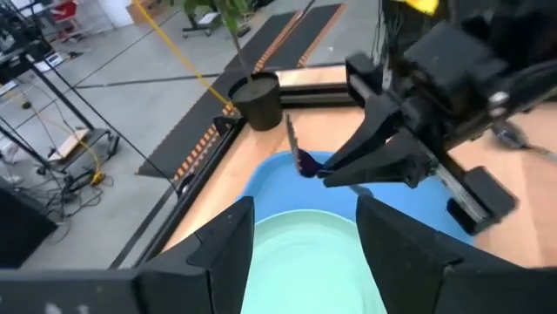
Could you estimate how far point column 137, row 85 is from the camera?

About 3.650 metres.

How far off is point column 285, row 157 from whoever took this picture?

About 0.547 metres.

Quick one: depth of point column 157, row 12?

About 5.781 metres.

